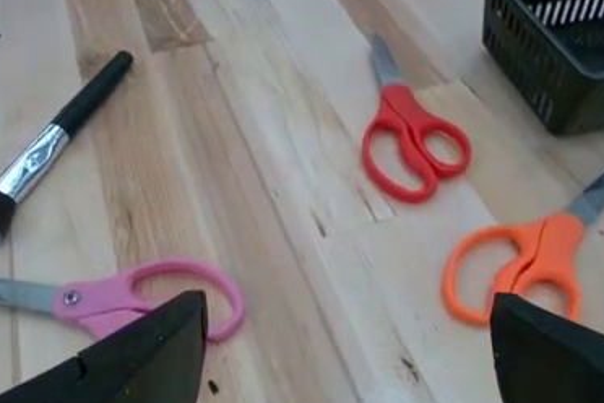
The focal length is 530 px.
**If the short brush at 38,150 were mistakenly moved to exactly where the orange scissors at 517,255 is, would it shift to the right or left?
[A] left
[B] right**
B

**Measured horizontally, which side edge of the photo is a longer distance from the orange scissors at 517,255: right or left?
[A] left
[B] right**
A

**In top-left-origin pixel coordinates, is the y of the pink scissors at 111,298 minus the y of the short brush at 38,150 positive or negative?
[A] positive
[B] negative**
A

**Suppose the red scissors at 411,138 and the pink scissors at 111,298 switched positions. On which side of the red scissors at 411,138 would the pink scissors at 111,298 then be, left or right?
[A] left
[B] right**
B

